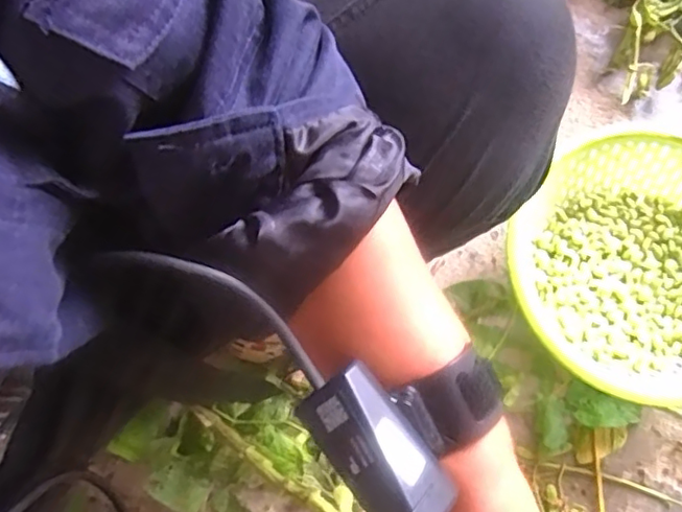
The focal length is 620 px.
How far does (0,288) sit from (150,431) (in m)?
0.49

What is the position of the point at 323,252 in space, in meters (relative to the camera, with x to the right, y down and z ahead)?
(-0.005, -0.002, 0.247)

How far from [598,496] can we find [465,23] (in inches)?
20.17

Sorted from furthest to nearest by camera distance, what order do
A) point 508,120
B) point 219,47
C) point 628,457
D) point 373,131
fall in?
point 628,457 > point 508,120 > point 373,131 > point 219,47

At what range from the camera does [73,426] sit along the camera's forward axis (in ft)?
1.12

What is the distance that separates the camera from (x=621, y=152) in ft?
2.10

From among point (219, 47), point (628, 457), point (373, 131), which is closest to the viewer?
point (219, 47)

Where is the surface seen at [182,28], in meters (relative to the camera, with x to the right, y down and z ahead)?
(-0.055, -0.082, 0.231)

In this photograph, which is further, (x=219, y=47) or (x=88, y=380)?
(x=88, y=380)

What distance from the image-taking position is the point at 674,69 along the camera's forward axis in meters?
0.68

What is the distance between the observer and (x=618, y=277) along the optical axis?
25.22 inches

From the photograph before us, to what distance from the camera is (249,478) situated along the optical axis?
2.099 ft

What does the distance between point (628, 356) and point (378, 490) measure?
471 mm

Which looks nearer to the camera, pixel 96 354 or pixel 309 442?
pixel 96 354

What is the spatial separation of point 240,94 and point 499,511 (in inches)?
8.25

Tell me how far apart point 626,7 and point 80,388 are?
73.7 cm

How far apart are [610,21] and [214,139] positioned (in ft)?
2.28

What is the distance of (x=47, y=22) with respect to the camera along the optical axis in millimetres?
197

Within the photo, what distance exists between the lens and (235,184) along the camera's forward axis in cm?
26.0

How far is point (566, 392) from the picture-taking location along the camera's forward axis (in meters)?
0.64

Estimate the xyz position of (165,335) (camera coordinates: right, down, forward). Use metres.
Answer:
(-0.094, 0.043, 0.365)

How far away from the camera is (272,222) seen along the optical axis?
24.6 cm

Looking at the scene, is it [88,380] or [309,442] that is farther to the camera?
[309,442]
